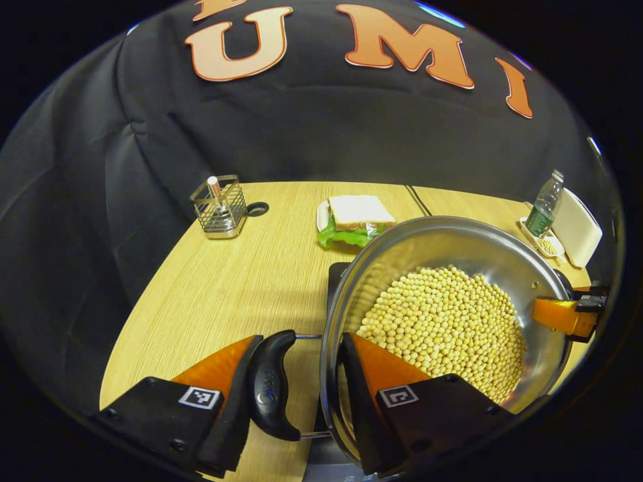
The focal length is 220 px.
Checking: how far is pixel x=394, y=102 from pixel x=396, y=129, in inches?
3.0 in

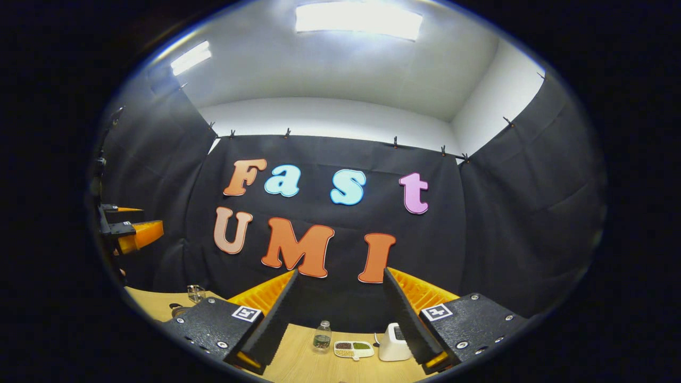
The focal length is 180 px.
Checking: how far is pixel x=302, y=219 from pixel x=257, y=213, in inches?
10.0 in

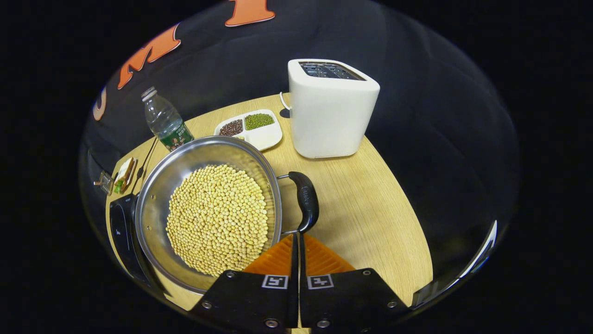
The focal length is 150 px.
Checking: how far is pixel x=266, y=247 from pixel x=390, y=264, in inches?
7.4 in

